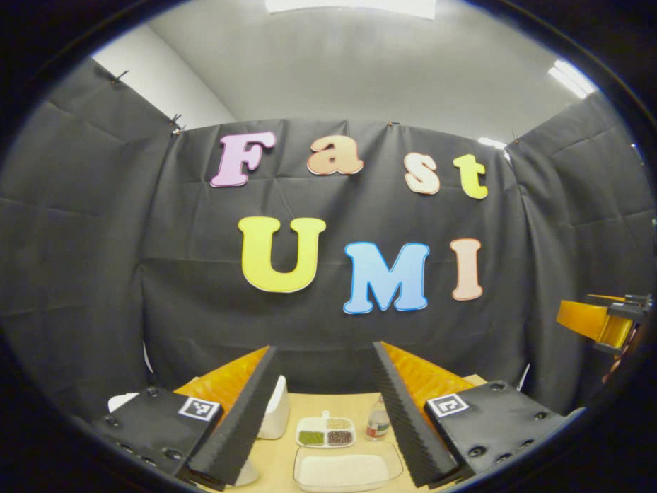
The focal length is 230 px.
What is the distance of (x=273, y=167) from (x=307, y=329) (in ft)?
2.603

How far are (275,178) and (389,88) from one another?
5.480ft

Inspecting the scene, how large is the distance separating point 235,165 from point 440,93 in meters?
1.964

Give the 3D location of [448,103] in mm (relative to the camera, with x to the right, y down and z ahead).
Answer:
(1177, -1567, 1531)

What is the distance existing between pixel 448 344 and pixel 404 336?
0.785ft

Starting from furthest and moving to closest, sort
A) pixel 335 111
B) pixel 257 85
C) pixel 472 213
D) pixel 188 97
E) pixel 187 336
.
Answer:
pixel 335 111
pixel 257 85
pixel 188 97
pixel 472 213
pixel 187 336

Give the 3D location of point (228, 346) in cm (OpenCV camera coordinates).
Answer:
(-42.7, 48.8, 81.0)

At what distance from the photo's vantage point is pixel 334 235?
89.8 centimetres

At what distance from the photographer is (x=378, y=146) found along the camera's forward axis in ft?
3.168

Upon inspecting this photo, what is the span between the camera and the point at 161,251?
82.9 cm

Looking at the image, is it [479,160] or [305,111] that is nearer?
[479,160]

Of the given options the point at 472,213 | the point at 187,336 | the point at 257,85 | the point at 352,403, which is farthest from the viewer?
the point at 257,85

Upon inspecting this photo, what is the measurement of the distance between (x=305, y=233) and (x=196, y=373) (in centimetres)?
91.9

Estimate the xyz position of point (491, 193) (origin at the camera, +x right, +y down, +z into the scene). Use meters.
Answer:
(0.871, -0.323, 0.949)

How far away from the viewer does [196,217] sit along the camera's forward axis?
868 mm

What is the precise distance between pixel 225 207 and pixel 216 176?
19.2 centimetres

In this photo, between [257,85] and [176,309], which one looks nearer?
[176,309]

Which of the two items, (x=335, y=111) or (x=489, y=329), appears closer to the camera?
(x=489, y=329)

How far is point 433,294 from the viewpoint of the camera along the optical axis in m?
0.871

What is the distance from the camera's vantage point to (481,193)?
3.097 feet

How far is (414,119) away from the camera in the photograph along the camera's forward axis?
190.4 centimetres

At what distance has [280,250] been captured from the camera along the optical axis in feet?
2.909

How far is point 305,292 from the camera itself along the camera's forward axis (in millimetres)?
862
